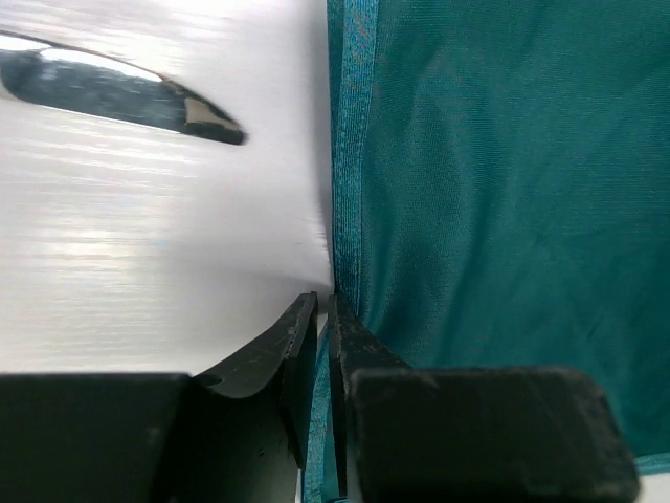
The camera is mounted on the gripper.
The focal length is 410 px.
Which object has the greater depth, the knife at <116, 93> or the point at <654, 370>?
A) the knife at <116, 93>
B) the point at <654, 370>
B
Give me the range from the camera to the point at <292, 171>.
A) 13.2 cm
B) 31.5 cm
C) 20.4 cm
A
Estimate depth: the point at <452, 65>.
A) 113.1 cm
B) 26.7 cm
C) 55.0 cm
D) 13.0 cm
D
So is the point at <453, 332> further from the camera than 40 cm, would you say?
A) Yes
B) No
B
The point at <90, 394> vs the point at <468, 89>, which is nearer the lens?
A) the point at <468, 89>
B) the point at <90, 394>
B
What distance separates the knife at <116, 93> from the point at <292, 171>?
A) 5.4 cm
B) 11.8 cm
C) 26.0 cm
D) 2.5 cm
A
Need depth of the point at <647, 18> from the camera.
A) 13.6 cm
B) 22.5 cm
A
